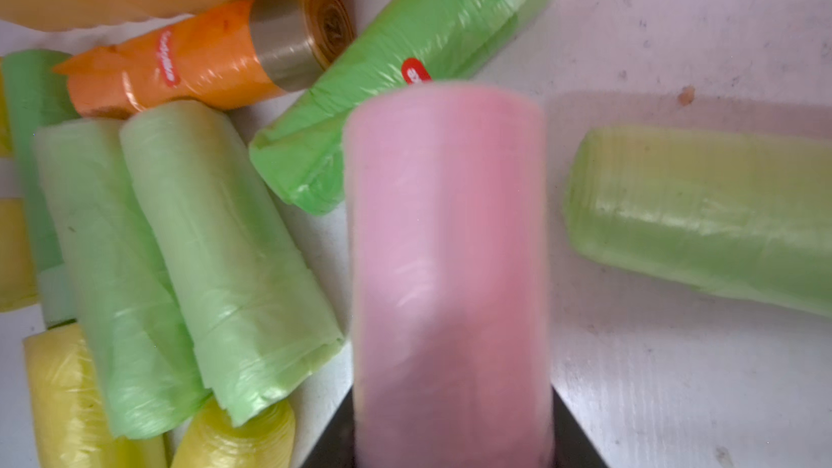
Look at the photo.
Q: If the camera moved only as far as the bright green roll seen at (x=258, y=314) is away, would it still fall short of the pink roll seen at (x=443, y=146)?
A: no
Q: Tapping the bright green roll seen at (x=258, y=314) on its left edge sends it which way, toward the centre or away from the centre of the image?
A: toward the centre
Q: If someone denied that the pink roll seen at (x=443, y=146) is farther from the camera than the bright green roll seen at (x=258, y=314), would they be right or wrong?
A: right
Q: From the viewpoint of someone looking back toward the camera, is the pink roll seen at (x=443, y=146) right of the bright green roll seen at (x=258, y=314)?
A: no
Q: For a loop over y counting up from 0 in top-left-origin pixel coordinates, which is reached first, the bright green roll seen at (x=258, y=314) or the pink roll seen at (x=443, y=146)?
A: the pink roll
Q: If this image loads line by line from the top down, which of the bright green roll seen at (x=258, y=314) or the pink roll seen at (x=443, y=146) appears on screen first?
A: the pink roll
